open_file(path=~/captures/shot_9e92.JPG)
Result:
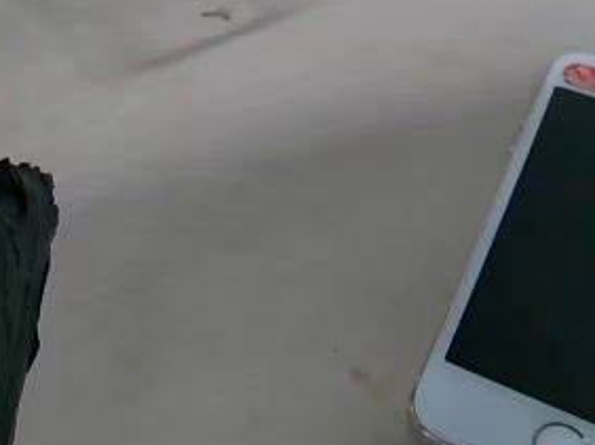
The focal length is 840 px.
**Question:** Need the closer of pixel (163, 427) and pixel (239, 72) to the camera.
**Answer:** pixel (163, 427)

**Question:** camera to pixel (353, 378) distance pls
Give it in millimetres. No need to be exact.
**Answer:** 167

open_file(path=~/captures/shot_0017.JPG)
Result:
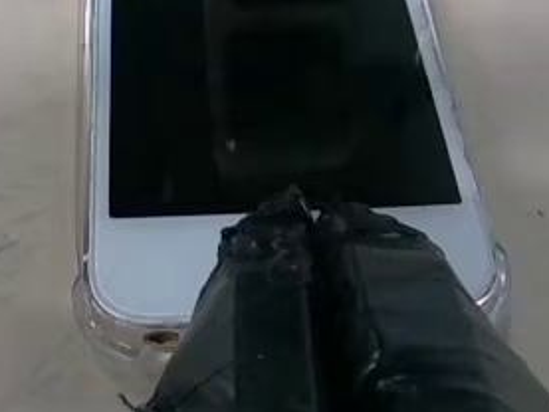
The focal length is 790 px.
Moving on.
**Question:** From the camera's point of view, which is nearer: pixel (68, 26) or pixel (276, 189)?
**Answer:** pixel (276, 189)

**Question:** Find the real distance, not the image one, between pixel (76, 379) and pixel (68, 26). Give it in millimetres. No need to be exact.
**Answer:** 62

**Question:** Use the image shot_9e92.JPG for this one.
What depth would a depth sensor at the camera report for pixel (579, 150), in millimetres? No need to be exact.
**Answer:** 196

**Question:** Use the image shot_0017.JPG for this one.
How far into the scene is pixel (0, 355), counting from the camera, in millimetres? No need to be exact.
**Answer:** 105

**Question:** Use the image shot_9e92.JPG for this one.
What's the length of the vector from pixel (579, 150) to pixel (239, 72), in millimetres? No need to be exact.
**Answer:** 87

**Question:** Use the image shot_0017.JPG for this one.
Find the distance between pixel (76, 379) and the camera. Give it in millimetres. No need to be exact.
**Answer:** 104

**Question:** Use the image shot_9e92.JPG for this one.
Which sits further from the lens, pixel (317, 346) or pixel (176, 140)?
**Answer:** pixel (176, 140)

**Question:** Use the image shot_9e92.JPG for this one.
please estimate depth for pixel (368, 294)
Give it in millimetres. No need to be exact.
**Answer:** 178

